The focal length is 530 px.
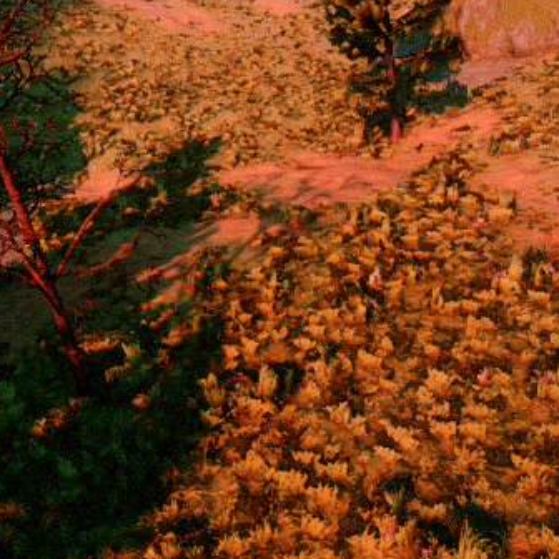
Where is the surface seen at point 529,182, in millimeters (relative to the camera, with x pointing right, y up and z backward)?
(4889, 1905, -10127)

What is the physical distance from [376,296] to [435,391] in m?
1.79

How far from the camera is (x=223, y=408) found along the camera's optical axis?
239 inches

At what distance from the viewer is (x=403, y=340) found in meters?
6.73

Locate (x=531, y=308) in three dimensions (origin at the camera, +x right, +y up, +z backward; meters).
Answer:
(3.24, -0.37, -6.73)

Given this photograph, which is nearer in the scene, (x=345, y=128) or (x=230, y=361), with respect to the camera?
(x=230, y=361)

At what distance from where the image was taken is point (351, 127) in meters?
14.9

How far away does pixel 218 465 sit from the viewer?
5.41 metres

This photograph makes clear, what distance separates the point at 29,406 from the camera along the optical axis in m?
6.06

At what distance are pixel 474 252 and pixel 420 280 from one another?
1173mm

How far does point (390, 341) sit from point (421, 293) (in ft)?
4.30

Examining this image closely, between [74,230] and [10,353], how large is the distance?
5081mm

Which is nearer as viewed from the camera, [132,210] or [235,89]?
[132,210]

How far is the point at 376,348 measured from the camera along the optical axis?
6.70 meters

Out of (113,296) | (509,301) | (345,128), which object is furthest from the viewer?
(345,128)

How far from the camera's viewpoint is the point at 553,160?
34.0ft

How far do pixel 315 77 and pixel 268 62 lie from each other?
8.52 feet

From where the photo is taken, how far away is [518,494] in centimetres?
470

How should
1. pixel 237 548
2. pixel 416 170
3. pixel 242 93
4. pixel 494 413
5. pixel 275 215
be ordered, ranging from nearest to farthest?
pixel 237 548
pixel 494 413
pixel 275 215
pixel 416 170
pixel 242 93

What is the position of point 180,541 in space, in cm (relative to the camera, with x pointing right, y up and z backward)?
(-83, -220, -460)

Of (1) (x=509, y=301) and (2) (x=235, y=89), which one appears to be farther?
(2) (x=235, y=89)

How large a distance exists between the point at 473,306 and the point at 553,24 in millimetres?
10619

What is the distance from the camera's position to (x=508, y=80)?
13.5 m
